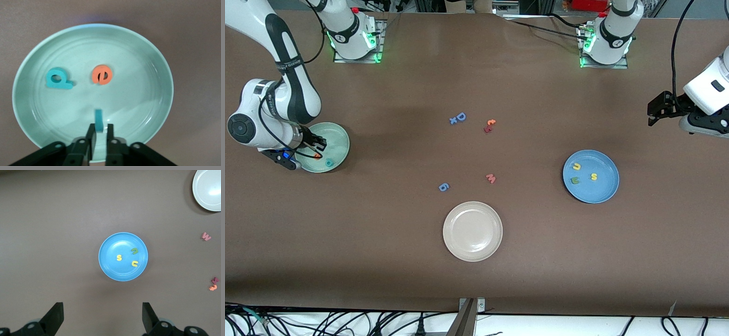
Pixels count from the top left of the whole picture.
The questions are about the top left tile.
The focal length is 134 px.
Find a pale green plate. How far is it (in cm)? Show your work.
Position in the image: (162, 68)
Edges: (18, 70), (168, 112)
Apparent size = sqrt((168 - 18)**2 + (112 - 70)**2) = 156 px
Actual size ~ 19.1 cm
Depth = focal length * actual size / apparent size = 134 * 19.1 / 156 = 16.4 cm
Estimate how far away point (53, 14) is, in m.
0.144
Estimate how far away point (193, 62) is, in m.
0.194
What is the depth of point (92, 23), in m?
0.153
